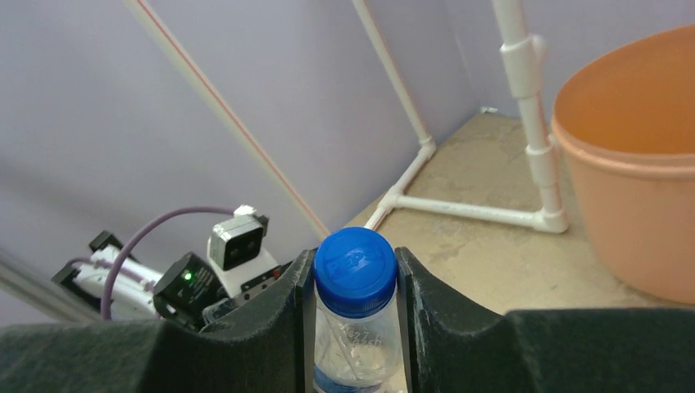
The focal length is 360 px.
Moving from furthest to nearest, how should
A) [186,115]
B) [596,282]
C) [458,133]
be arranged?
[458,133], [186,115], [596,282]

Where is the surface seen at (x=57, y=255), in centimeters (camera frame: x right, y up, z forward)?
(-54.7, -9.9, 64.8)

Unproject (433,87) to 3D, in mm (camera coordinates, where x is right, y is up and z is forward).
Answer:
(196, 284, 880)

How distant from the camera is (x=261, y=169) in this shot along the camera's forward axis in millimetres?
771

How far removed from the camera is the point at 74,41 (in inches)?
22.00

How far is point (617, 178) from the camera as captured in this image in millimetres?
339

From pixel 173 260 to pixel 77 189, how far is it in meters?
0.217

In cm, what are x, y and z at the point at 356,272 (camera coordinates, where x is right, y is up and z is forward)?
(0.1, -2.6, 12.9)

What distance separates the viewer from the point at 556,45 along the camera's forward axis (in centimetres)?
66.4

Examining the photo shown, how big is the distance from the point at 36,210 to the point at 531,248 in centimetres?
84.3

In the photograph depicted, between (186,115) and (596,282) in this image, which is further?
(186,115)

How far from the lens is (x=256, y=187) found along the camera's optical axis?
0.772 m

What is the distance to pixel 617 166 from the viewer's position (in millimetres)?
326

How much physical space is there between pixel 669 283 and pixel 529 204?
0.854ft

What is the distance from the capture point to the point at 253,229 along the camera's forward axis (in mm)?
348

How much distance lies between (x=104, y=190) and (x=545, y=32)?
2.869 ft

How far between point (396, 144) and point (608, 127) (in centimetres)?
49.1

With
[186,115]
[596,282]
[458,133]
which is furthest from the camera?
[458,133]

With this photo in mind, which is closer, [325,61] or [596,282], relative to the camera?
[596,282]

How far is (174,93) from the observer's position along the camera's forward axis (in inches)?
25.54

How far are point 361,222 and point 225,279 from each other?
20.99 inches

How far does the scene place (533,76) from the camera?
16.35 inches
